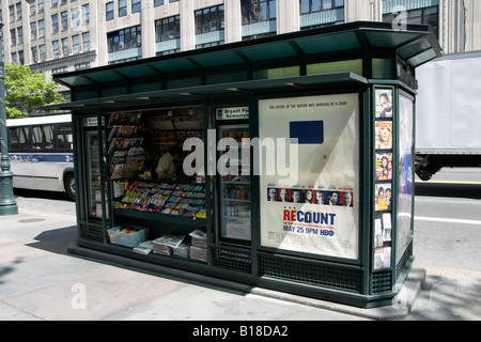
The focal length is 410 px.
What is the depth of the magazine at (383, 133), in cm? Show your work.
Edges: (383, 120), (382, 149)
Physical size ≈ 32.2 cm
Apparent size = √((383 − 382)² + (149 − 120)²) = 29 px
Distance from the camera = focal length × physical size / apparent size = 410 × 32.2 / 29 = 455.2 cm
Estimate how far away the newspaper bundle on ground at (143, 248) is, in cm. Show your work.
Edges: (132, 250), (152, 243)
Physical size ≈ 33.3 cm
Apparent size = √((152 − 132)² + (250 − 243)²) = 21 px
Distance from the camera = focal length × physical size / apparent size = 410 × 33.3 / 21 = 650.1 cm
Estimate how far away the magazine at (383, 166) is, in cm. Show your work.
Edges: (383, 152), (384, 180)
Physical size ≈ 30.8 cm
Apparent size = √((384 − 383)² + (180 − 152)²) = 28 px
Distance from the camera = focal length × physical size / apparent size = 410 × 30.8 / 28 = 451.0 cm
